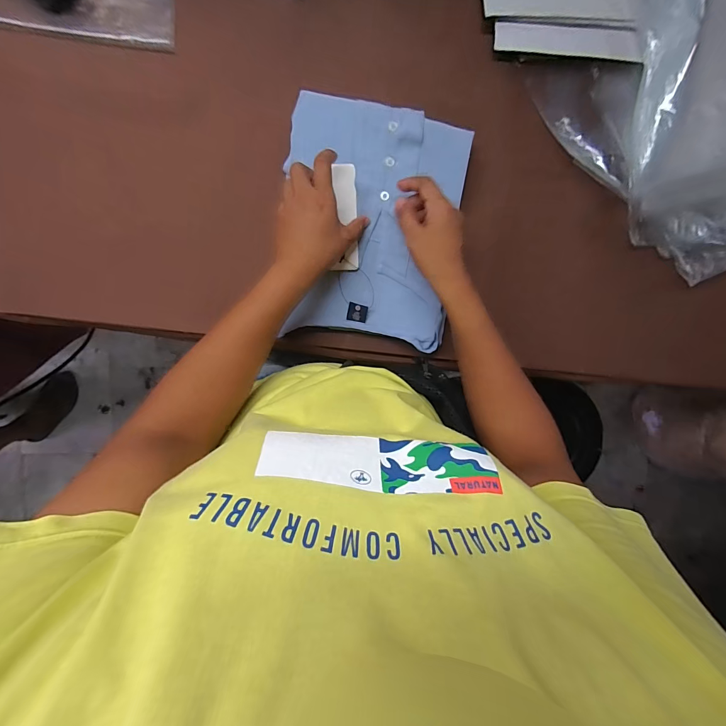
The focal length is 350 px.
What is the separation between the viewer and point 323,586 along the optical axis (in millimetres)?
157

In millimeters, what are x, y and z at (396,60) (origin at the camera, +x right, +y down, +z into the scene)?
(42, -387, 447)

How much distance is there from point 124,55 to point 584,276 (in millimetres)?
631

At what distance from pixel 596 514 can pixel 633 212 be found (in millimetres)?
438

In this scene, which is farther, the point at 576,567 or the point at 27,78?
the point at 27,78

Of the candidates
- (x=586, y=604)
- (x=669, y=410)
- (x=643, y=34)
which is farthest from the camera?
(x=669, y=410)

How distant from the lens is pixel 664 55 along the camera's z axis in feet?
1.483

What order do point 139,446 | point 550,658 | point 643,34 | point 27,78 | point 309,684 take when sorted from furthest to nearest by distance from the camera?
point 643,34 → point 27,78 → point 139,446 → point 550,658 → point 309,684

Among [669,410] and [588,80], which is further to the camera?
[669,410]

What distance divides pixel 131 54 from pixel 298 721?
1.975ft

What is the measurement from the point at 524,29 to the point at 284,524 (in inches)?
24.42

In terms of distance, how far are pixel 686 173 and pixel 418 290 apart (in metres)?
0.386

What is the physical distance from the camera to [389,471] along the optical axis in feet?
0.735

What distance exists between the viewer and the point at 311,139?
1.343ft

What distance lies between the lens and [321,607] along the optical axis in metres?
0.150

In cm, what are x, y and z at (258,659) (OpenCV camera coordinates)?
(-3.9, 10.9, 12.9)

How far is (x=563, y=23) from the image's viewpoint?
1.468ft

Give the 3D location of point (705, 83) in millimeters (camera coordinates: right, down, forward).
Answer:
(472, -384, 481)

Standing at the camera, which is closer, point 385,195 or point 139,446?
point 139,446

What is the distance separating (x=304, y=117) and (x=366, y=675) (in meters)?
0.490

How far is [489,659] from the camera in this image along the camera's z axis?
14.3 cm

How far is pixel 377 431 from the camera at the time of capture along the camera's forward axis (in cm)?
29.8

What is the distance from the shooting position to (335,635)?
5.56 inches
